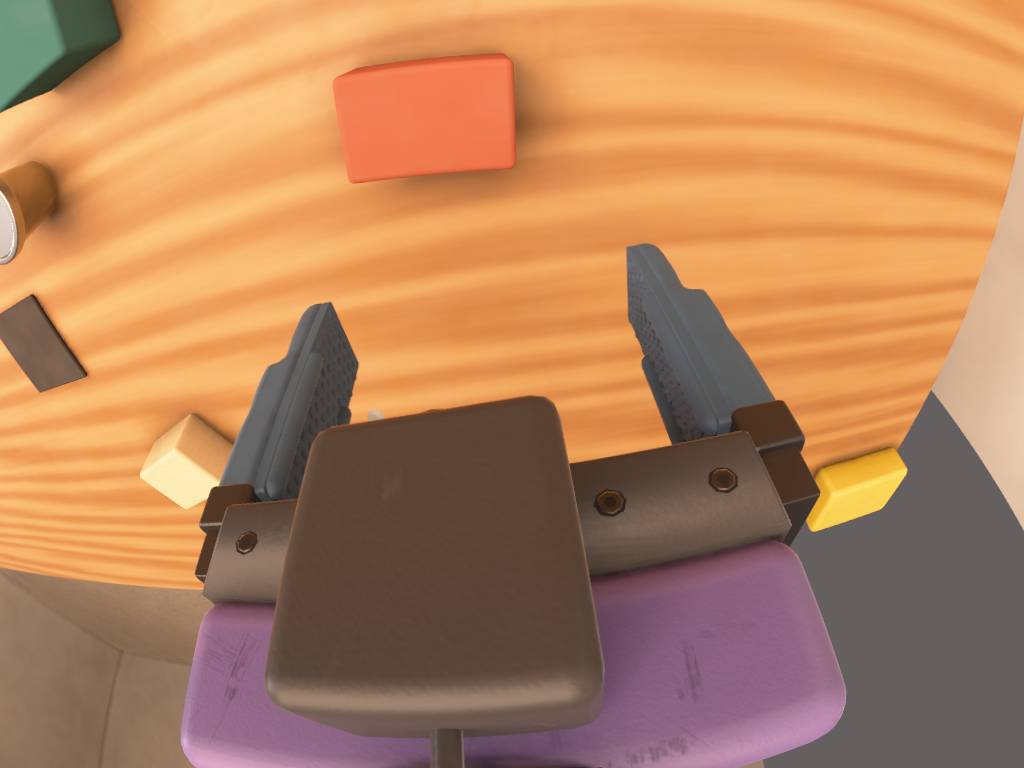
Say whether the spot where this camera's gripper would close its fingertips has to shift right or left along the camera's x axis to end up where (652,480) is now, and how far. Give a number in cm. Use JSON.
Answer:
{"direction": "right", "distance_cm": 3.1}

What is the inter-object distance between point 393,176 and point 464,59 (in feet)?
0.234

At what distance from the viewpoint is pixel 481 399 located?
0.415 metres

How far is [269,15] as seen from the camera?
0.198 meters

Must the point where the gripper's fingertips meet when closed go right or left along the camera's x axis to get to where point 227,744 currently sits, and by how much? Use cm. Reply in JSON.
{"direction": "left", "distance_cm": 3.0}

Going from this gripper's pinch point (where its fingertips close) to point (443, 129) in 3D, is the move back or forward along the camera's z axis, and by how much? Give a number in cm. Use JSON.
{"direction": "forward", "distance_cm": 6.2}

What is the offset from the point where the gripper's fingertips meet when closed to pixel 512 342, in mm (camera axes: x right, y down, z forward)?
(10, -7, 220)

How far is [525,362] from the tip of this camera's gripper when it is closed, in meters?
0.236

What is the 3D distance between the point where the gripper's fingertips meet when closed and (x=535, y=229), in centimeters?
17.7

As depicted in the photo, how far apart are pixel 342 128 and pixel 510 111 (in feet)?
0.278

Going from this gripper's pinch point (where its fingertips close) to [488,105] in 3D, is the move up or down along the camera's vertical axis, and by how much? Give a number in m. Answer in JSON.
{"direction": "up", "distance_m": 0.111}

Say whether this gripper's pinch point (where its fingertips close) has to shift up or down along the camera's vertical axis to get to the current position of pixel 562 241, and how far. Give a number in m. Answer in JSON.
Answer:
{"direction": "up", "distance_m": 0.072}

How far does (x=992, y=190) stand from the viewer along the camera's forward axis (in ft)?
0.911

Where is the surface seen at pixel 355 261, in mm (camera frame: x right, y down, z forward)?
(-108, -85, 318)

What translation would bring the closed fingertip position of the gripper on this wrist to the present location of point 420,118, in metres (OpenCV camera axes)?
(-0.036, -0.106, 0.057)

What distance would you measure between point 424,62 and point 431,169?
0.189ft

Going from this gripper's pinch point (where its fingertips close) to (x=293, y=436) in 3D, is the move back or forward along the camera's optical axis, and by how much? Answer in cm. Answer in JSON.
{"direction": "back", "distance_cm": 4.9}

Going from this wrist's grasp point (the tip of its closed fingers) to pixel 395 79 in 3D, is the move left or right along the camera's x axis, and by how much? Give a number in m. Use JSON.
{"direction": "left", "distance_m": 0.046}

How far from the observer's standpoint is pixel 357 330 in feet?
1.172

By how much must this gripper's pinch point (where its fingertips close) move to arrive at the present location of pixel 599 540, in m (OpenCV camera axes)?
(0.022, 0.047, -0.091)
